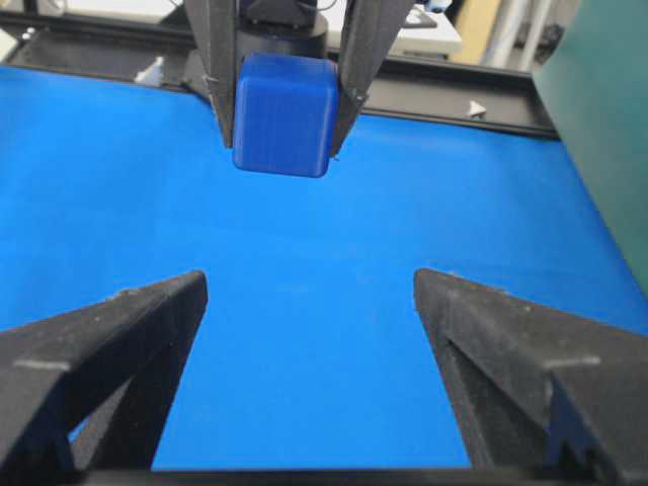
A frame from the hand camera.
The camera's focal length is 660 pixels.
What's the straight distance from the surface at (177, 141) over to the surface at (523, 41)?

2.591 m

Find the distance between the surface at (177, 141) and the camera.

0.674 m

What's the z-distance of the surface at (476, 424) from the camera?

0.120 m

Judge whether the surface at (523, 41) lies more than 2 m away from the camera.

yes

Which object, the surface at (132, 169) or the surface at (419, 278), has more distance to the camera?

the surface at (132, 169)

